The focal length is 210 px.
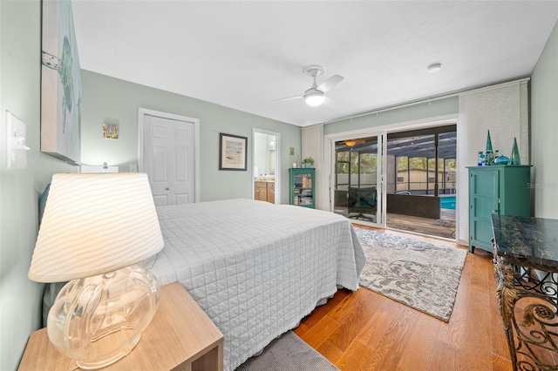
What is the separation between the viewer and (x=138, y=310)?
653 mm

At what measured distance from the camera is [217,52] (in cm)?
229

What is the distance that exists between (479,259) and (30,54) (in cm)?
432

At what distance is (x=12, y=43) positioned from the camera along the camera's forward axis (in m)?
0.56

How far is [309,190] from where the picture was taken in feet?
17.7

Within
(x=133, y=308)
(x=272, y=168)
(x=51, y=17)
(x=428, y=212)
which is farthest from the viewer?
(x=272, y=168)

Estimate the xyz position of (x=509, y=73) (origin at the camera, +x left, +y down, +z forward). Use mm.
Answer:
(-2966, -1441, 2709)

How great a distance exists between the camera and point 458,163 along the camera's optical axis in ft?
11.1

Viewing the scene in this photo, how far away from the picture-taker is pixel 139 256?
22.2 inches

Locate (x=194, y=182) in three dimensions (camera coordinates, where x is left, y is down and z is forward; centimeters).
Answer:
(147, -5, 367)

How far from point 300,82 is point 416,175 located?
7213 millimetres

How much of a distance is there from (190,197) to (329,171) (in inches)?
128

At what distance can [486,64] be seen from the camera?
250 cm

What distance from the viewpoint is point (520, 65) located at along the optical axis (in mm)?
2518

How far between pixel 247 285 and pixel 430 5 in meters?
2.46

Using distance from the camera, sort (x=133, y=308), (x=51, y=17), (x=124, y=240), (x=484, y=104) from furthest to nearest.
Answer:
(x=484, y=104)
(x=51, y=17)
(x=133, y=308)
(x=124, y=240)

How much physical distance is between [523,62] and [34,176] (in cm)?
429

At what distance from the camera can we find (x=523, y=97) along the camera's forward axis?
2.80m

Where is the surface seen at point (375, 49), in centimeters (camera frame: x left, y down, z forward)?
(-101, -142, 220)

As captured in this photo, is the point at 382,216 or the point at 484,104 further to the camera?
the point at 382,216

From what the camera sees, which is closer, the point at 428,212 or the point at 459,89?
the point at 459,89

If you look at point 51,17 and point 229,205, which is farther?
point 229,205

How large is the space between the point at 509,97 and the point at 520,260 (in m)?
3.21
